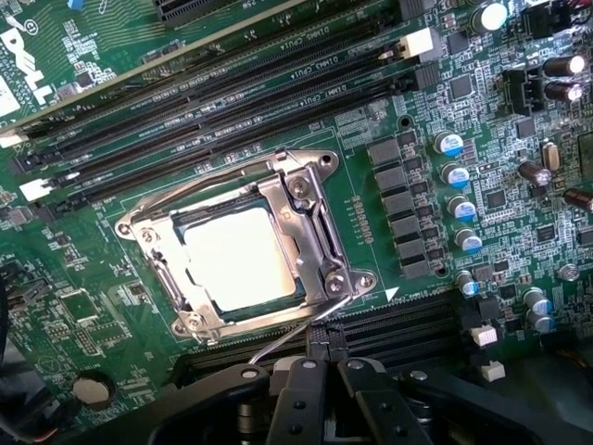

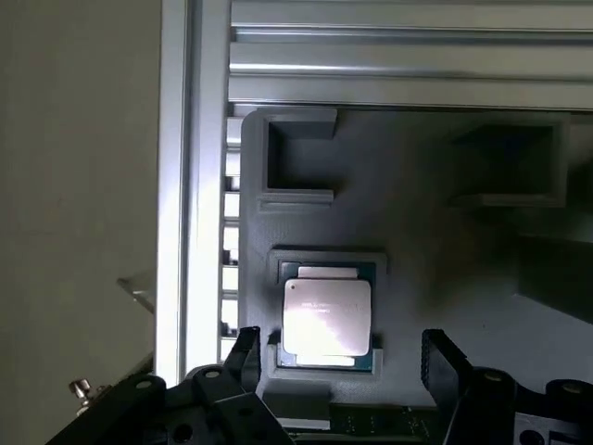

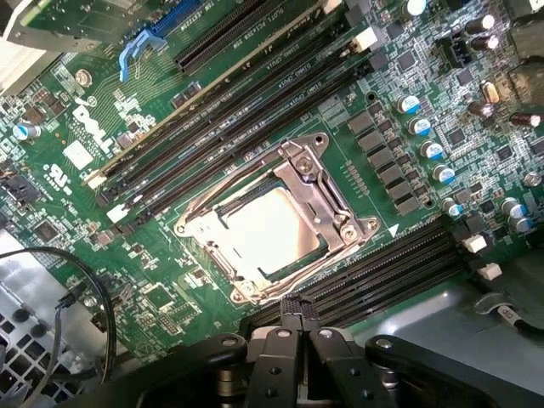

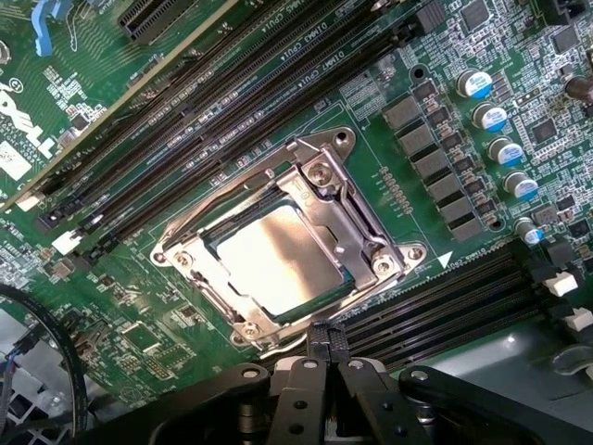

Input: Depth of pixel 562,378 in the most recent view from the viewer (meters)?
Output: 0.143 m.
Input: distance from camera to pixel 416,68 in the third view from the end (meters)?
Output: 0.185 m.
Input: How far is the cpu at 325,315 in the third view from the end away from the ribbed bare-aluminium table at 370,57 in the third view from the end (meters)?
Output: 0.132 m.
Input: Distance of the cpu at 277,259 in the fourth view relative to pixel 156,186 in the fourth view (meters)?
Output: 0.055 m.
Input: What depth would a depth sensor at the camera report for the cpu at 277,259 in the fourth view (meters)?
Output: 0.146 m.
